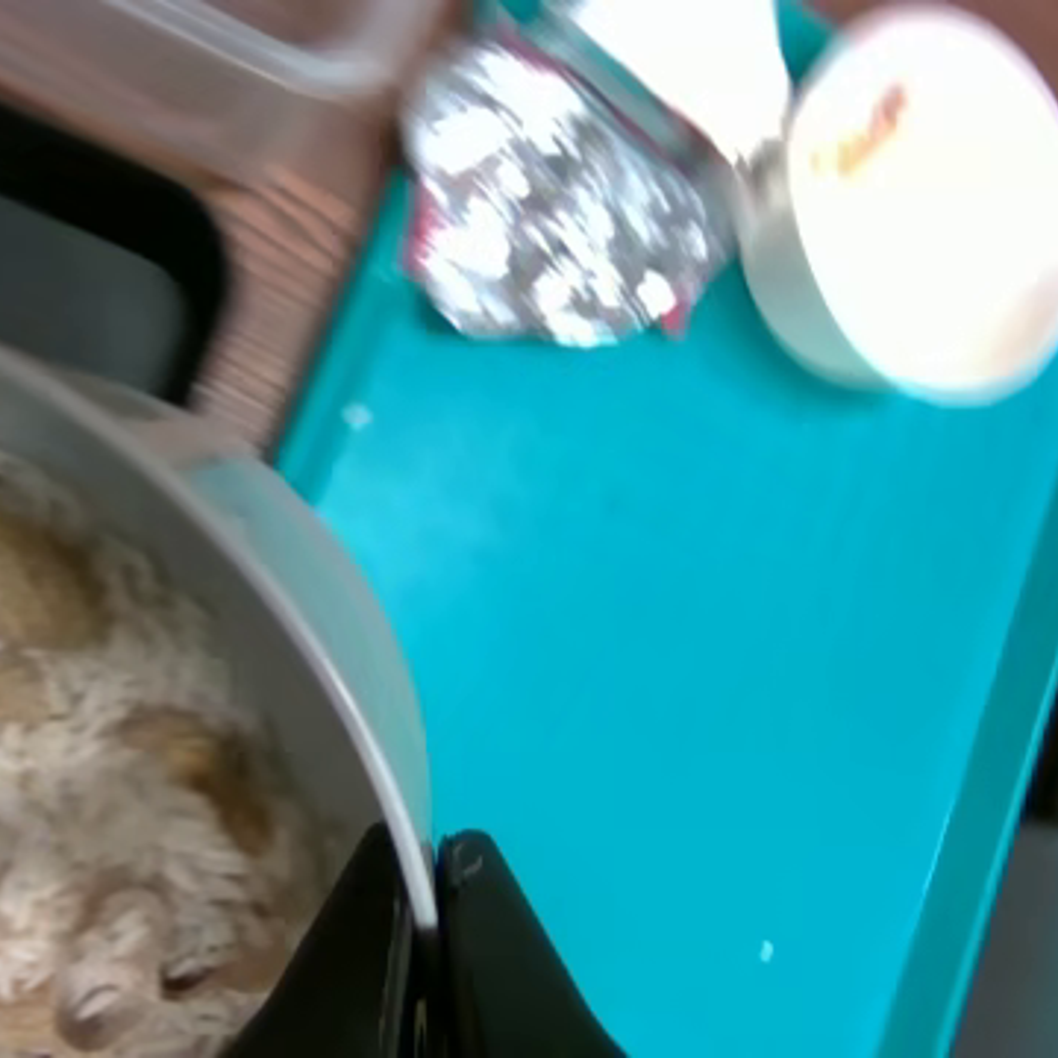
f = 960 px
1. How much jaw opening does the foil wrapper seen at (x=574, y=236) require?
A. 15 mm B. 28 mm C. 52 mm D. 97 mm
D
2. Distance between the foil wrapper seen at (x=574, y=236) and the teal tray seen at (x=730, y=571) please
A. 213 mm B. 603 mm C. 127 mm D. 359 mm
C
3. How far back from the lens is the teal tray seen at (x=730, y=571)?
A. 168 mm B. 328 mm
B
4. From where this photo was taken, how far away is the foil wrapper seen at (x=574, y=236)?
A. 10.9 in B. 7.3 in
A
